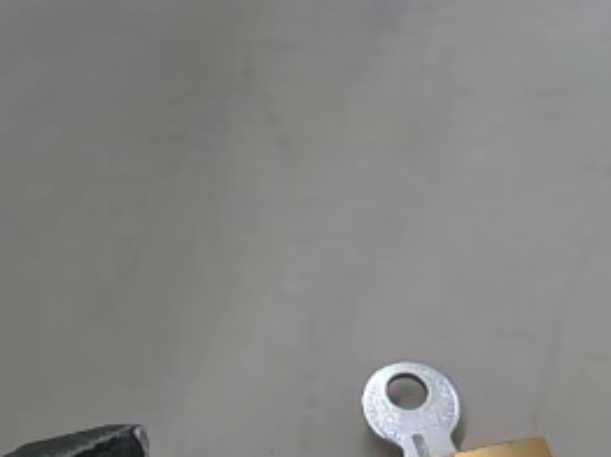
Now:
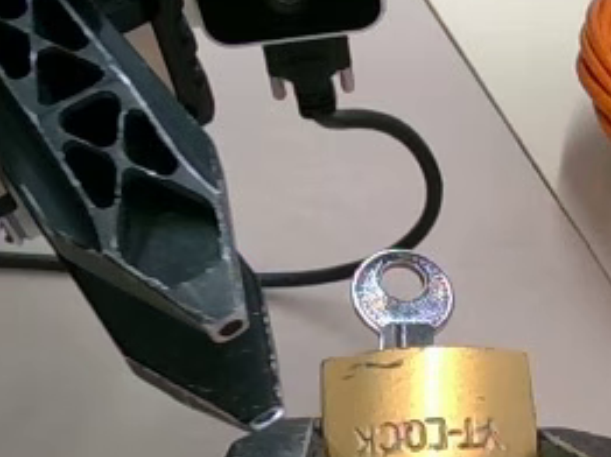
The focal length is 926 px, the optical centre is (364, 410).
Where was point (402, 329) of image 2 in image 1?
moved
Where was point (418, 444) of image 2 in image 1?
moved
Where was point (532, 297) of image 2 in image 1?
out of view
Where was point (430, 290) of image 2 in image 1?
moved
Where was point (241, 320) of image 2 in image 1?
moved
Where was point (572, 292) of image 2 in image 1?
out of view
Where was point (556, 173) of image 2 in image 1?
out of view
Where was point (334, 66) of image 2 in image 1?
out of view
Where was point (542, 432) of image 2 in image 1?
on the gripper
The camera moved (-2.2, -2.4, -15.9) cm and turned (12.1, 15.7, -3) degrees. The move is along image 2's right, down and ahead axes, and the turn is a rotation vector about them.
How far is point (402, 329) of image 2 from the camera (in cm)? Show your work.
Same point in image 1: it moved, so can't triangulate
Depth: about 11.1 cm
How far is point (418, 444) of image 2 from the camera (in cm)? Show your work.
Same point in image 1: it moved, so can't triangulate
Depth: about 9.7 cm
